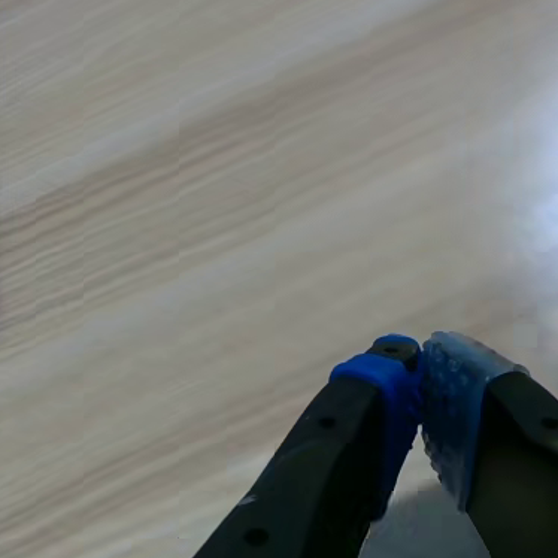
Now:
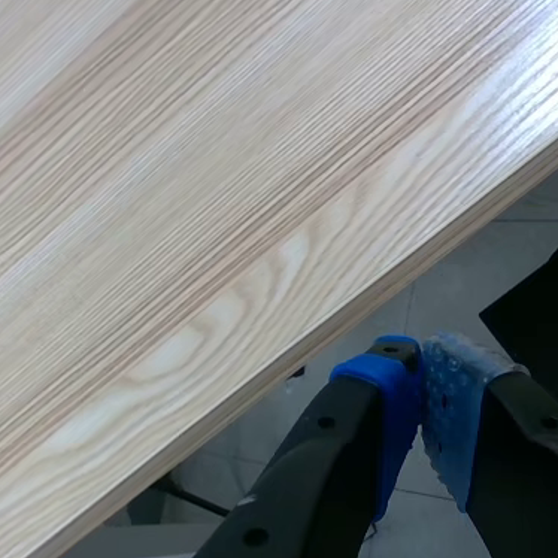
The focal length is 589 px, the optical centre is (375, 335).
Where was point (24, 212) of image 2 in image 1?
[223, 208]
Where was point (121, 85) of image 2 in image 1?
[356, 106]
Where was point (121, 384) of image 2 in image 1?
hidden
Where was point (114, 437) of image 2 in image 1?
hidden
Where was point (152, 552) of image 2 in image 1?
out of view
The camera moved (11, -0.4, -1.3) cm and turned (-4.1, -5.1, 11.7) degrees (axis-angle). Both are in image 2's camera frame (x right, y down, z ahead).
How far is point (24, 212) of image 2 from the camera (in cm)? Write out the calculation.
Match in image 1: (223, 208)
Lens distortion: small
With the camera's turn undone = (223, 208) rotated by (4.1, 5.1, -11.7) degrees = (249, 195)
Parallax in x = 249 - 24 = 225 px
Pixels from centre = 249 - 375 = -126 px
Depth = (focal length * move right - pixels from centre * move ahead) / parallax = (589 * 11 - (-126) * (-1.3)) / 225 = (6479 - 163.8) / 225 = 6315.2 / 225 = 28.1 cm
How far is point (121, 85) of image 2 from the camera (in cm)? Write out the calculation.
Match in image 1: (356, 106)
Lens distortion: small
With the camera's turn undone = (356, 106) rotated by (4.1, 5.1, -11.7) degrees = (357, 60)
Parallax in x = 357 - 121 = 236 px
Pixels from centre = 357 - 375 = -18 px
Depth = (focal length * move right - pixels from centre * move ahead) / parallax = (589 * 11 - (-18) * (-1.3)) / 236 = (6479 - 23.4) / 236 = 6455.6 / 236 = 27.4 cm
